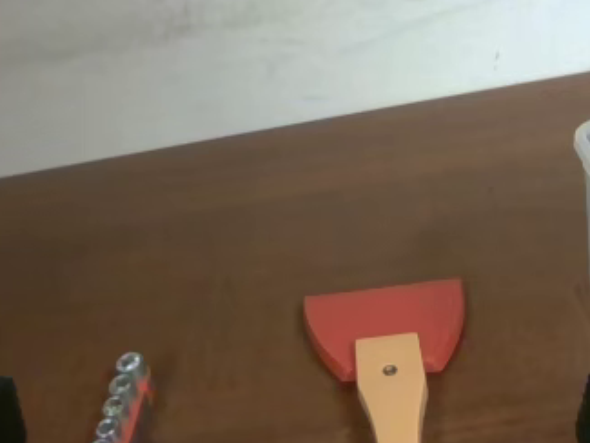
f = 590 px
Between pixel [523, 425] and pixel [39, 28], which is further from where the shot was taken?
=> pixel [39, 28]
Between pixel [529, 173] and pixel [434, 91], which is further from where the shot was taken?
=> pixel [434, 91]
Between pixel [84, 4] and pixel [498, 316], which is further from where the shot was taken?
=> pixel [84, 4]
What depth does the camera see pixel [436, 149] at? Report lengths in m.
=> 0.516 m
Any idea how far pixel [498, 316] is from pixel [434, 91]? Report lengths in m.
=> 0.331 m
